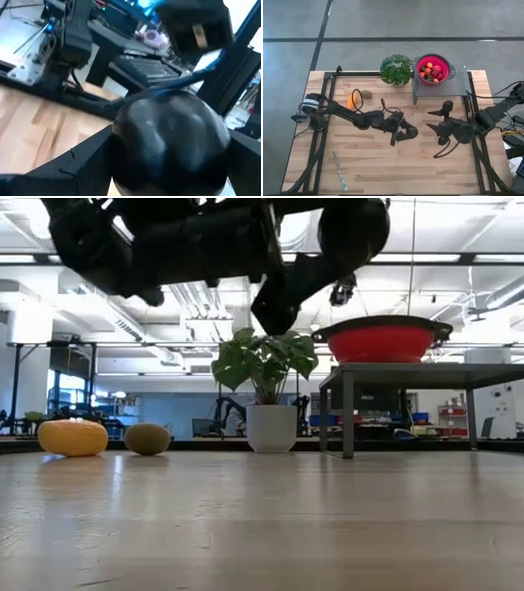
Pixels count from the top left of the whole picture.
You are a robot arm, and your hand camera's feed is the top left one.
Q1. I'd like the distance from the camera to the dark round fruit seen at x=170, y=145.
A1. Close to 0.075 m.

